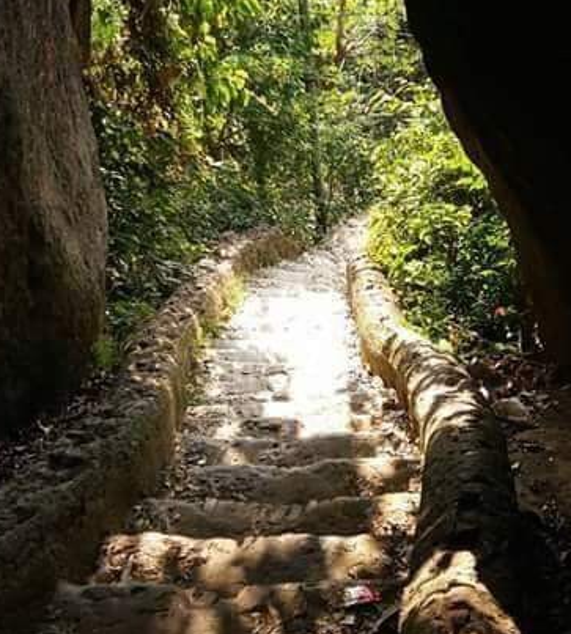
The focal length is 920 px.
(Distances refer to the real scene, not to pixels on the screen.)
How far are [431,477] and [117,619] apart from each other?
1.48 m

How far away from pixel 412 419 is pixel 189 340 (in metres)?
2.39

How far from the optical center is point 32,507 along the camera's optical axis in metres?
4.17

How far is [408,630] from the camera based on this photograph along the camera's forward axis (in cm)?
302

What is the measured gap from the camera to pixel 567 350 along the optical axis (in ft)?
18.3

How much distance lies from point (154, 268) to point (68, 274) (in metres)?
3.24

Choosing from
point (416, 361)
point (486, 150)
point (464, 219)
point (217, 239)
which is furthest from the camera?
point (217, 239)

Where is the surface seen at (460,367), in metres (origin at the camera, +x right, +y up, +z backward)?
(1.14, -0.33, -5.95)

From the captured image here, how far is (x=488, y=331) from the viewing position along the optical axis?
7215mm

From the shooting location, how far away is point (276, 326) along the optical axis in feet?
33.9

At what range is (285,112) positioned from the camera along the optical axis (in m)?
15.7

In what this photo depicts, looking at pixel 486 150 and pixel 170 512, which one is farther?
pixel 170 512

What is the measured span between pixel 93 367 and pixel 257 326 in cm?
415

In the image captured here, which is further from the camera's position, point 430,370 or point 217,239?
point 217,239

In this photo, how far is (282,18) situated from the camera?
16456 millimetres

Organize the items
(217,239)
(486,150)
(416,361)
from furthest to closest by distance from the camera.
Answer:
(217,239), (416,361), (486,150)

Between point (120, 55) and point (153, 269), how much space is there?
1.98m

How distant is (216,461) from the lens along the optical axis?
604 centimetres

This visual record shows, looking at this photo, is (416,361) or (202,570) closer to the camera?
(202,570)

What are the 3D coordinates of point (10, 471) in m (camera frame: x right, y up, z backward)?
(-1.30, -0.73, -4.59)

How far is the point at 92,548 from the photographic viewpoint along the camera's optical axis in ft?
15.0

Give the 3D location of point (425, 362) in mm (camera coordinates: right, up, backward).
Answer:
(935, -302, -6109)

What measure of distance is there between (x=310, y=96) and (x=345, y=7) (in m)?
6.72
